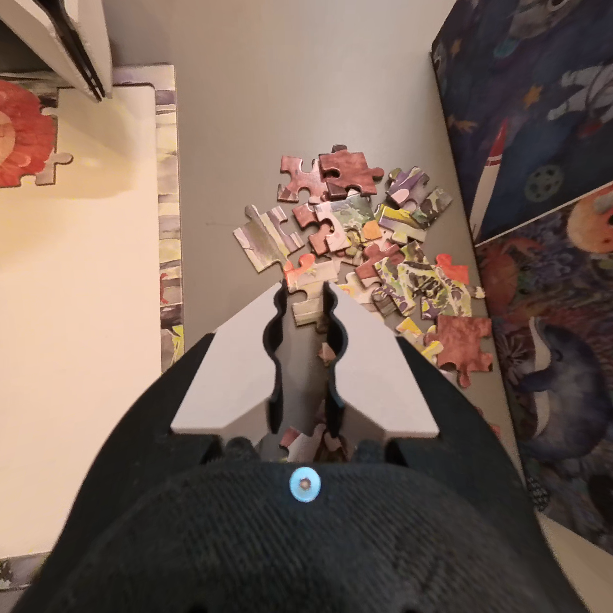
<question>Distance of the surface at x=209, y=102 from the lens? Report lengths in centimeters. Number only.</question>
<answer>17.2</answer>
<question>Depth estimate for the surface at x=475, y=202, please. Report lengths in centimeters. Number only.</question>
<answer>15.8</answer>
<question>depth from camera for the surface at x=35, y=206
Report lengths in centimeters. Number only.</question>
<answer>15.6</answer>
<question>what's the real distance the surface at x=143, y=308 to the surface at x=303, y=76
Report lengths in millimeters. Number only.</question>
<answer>188</answer>
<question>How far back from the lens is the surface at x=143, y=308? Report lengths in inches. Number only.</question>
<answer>5.9</answer>
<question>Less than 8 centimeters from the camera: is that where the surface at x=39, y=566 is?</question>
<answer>no</answer>
